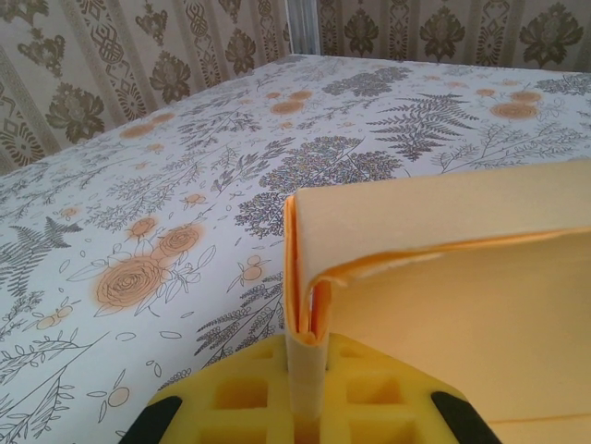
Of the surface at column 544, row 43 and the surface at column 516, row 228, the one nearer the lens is the surface at column 516, row 228.
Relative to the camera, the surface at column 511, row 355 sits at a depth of 4.2 in.
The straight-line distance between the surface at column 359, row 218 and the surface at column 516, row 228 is 1.1 in.
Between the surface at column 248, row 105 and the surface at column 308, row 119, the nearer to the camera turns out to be the surface at column 308, row 119.
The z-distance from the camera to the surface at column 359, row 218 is 2.8 in.
